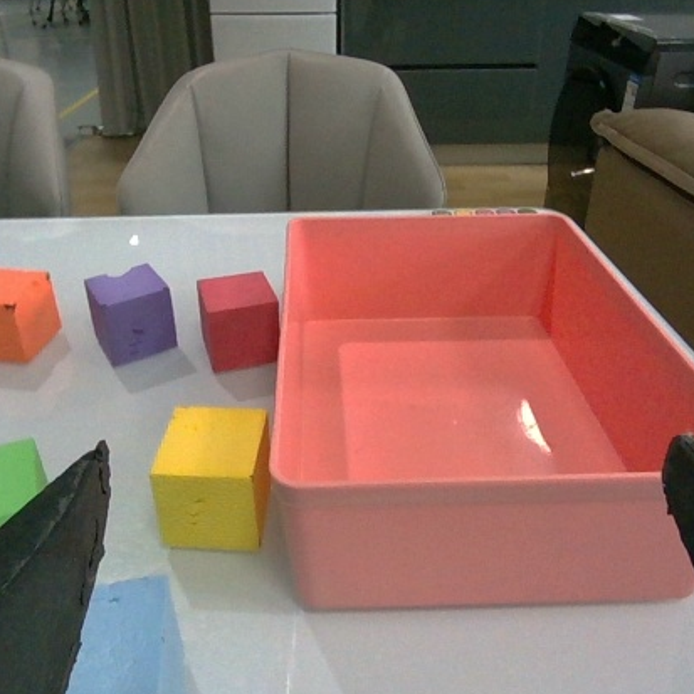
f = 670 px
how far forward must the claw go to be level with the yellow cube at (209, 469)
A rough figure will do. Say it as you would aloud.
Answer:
Twenty-one centimetres
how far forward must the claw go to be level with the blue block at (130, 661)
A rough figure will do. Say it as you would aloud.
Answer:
Nine centimetres
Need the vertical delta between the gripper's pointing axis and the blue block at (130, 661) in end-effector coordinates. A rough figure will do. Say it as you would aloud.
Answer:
Down: twenty centimetres
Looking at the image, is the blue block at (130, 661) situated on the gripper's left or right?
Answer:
Left
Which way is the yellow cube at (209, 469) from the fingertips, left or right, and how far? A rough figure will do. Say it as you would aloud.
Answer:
Left: six centimetres
